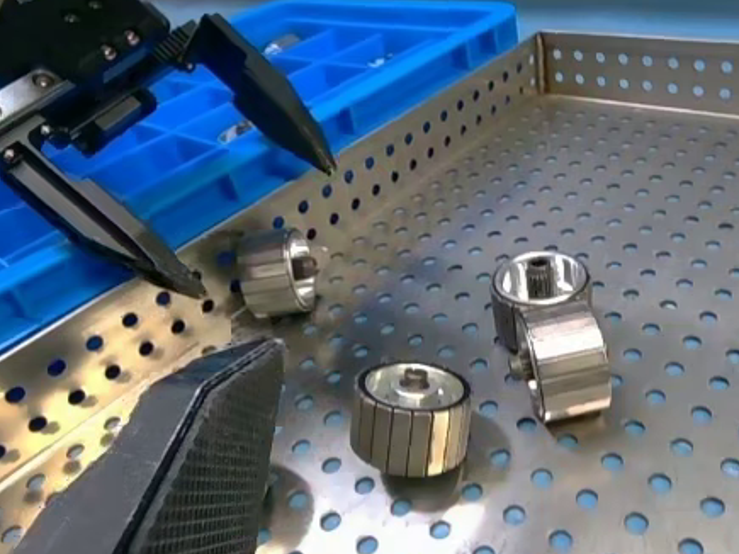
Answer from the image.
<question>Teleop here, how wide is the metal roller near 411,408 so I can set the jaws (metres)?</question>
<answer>Around 0.033 metres.</answer>
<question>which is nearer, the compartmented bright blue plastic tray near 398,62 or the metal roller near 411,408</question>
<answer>The metal roller.</answer>
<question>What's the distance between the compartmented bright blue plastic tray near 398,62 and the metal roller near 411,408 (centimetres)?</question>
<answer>Around 22.3 centimetres.</answer>
